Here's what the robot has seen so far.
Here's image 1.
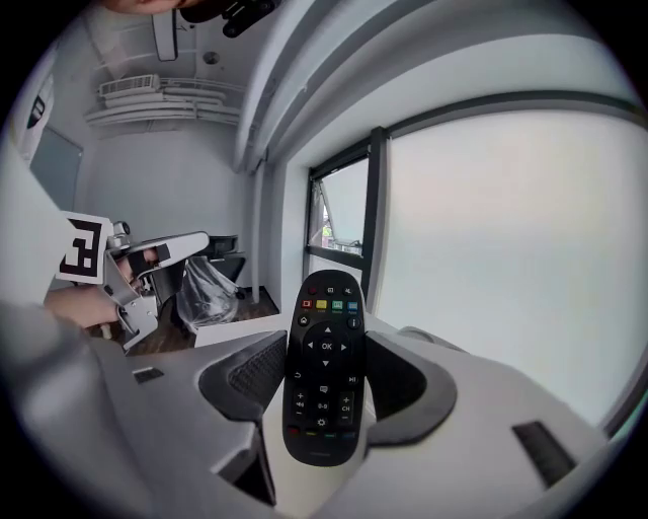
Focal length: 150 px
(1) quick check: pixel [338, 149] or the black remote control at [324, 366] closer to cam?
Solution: the black remote control at [324, 366]
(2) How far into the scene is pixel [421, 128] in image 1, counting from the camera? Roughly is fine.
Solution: 0.6 m
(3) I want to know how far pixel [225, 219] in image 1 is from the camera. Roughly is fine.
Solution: 2.0 m
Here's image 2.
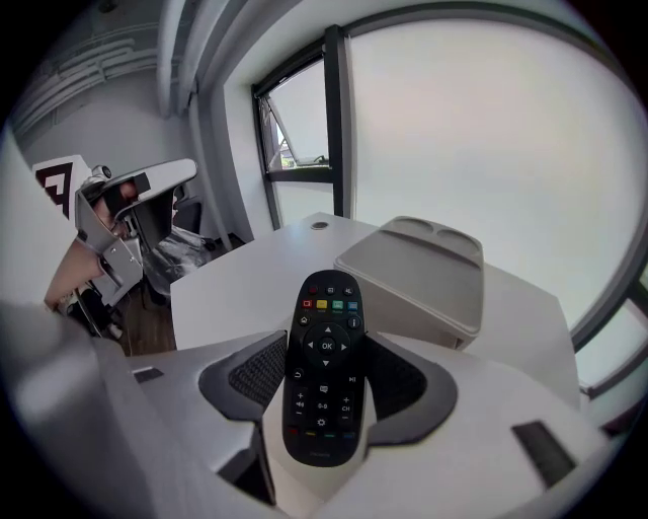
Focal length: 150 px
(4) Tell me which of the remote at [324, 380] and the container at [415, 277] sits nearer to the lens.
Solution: the remote
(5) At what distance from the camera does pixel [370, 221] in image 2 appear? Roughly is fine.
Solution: 0.9 m
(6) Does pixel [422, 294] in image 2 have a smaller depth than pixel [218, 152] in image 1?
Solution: yes
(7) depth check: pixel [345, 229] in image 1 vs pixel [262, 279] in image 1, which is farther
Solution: pixel [262, 279] in image 1
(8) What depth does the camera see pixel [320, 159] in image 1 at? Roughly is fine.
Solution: 1.3 m
